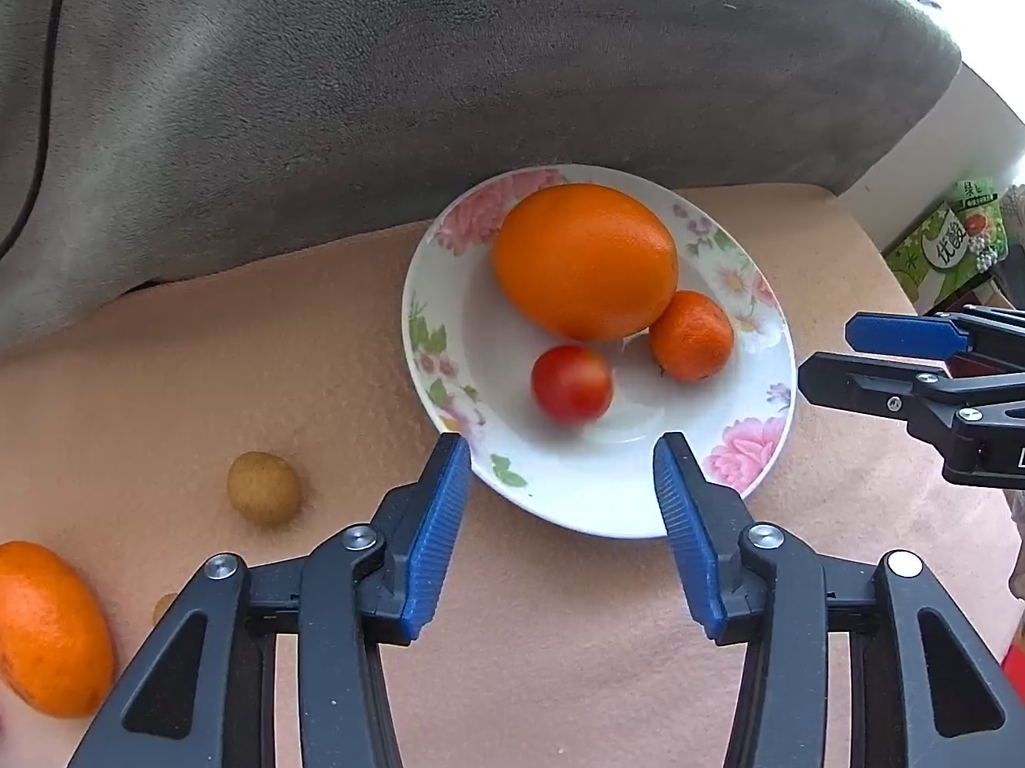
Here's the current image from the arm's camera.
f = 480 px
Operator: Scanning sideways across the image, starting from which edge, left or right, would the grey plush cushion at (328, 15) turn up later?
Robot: right
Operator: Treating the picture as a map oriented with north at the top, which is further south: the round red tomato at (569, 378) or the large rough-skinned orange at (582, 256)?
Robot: the round red tomato
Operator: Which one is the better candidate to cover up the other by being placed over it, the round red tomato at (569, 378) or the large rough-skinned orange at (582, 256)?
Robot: the large rough-skinned orange
